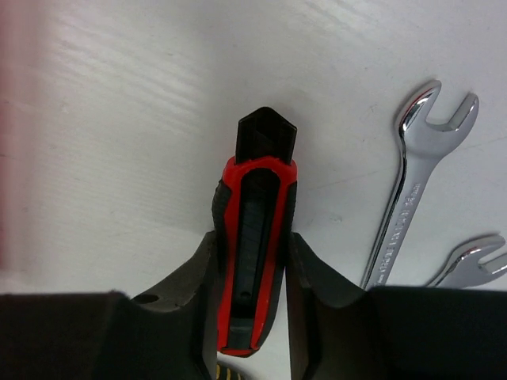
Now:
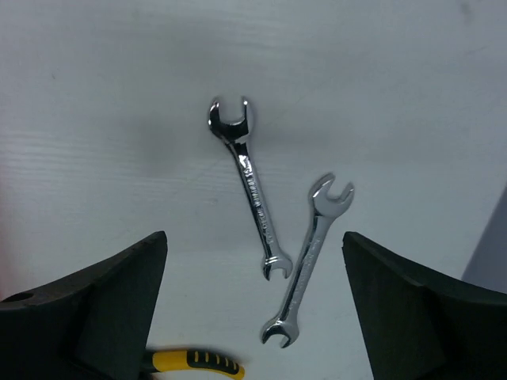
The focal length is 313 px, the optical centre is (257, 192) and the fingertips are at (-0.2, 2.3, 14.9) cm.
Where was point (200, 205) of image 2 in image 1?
[323, 218]
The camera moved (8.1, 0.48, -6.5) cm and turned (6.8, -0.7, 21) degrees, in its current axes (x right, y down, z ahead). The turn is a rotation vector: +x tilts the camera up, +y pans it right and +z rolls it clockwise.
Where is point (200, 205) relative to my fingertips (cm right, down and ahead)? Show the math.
Same point in image 1: (323, 218)
Lens distortion: small
Without the rotation = (323, 218) rotated by (-6.8, 0.7, -21) degrees = (340, 229)
Disparity in x = 340 - 200 = 140 px
Pixels from centre = 340 - 257 = 83 px
Depth = (focal length × move right - pixels from centre × move ahead) / disparity = (313 × 8.1 - 83 × (-6.5)) / 140 = (2535.3 - (-539.5)) / 140 = 3074.8 / 140 = 22.0 cm
Right of the camera = (x - centre x) × depth / focal length = (200 - 257) × 22.0 / 313 = -4.0 cm
Down from the camera = (y - centre y) × depth / focal length = (205 - 192) × 22.0 / 313 = 0.9 cm
From the fingertips = (right, down, depth) - fingertips = (-4.0, 0.9, 22.0) - (-0.2, 2.3, 14.9) = (-3.8, -1.4, 7.1) cm
Is that point where the fingertips would close? no
